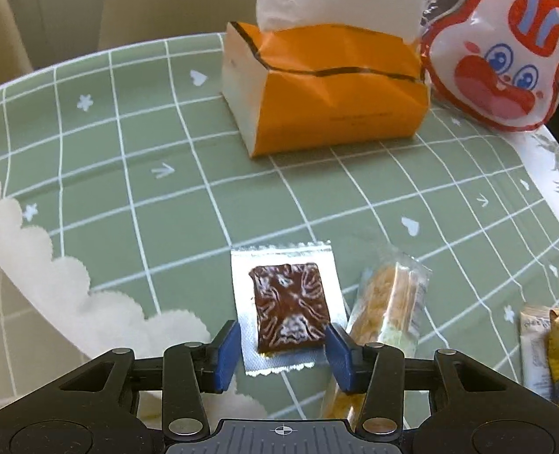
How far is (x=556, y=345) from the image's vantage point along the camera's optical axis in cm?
16.1

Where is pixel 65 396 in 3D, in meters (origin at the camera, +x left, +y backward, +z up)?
(0.052, -0.060, -0.040)

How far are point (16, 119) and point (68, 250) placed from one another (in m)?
0.141

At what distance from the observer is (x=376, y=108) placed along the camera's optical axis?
0.729 ft

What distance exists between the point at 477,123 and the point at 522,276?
0.630 ft

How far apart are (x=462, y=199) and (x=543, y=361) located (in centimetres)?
15.1

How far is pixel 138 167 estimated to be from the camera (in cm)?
21.0

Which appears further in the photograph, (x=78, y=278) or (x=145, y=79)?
(x=145, y=79)

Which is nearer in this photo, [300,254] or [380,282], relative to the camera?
[380,282]

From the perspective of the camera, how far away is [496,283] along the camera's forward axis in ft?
0.706

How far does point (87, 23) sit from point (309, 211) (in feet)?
3.031

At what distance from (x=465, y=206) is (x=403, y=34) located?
150 mm

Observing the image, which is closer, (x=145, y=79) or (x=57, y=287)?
(x=57, y=287)

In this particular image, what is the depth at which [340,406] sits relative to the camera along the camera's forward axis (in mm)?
130

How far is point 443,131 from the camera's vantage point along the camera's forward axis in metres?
0.298

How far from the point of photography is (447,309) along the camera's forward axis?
196mm

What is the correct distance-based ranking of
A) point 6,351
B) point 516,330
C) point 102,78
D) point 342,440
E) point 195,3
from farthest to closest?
point 195,3 → point 102,78 → point 516,330 → point 6,351 → point 342,440

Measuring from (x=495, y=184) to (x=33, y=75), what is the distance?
437mm

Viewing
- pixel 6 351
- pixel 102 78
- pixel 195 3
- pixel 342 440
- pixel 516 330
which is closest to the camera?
pixel 342 440

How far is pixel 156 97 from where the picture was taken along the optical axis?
0.249 m

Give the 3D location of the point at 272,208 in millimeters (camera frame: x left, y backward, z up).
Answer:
(5, -211, 12)

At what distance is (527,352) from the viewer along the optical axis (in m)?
0.181

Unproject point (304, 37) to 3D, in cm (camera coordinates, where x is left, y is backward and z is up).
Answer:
(-1.6, -18.8, 12.3)
